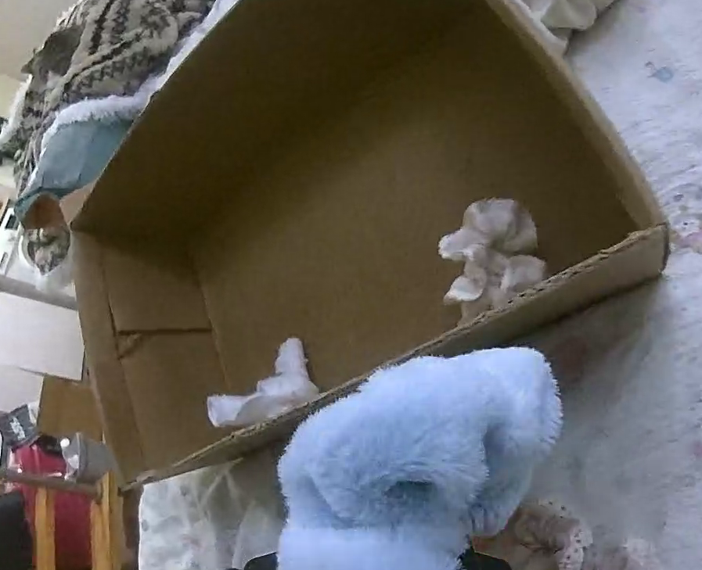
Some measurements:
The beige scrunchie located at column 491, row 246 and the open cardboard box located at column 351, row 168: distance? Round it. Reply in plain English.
My estimate is 12 centimetres.
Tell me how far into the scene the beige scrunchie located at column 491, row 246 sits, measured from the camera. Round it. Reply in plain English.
Maybe 19 centimetres.
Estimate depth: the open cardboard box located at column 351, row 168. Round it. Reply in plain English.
Looks like 28 centimetres.
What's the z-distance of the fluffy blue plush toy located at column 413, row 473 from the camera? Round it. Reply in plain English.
7 centimetres.
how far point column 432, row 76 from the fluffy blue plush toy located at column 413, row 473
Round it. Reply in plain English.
Roughly 24 centimetres.
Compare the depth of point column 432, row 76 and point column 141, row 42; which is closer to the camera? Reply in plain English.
Should be point column 432, row 76.
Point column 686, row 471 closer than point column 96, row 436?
Yes
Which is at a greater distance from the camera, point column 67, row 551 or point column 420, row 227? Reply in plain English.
It's point column 67, row 551.
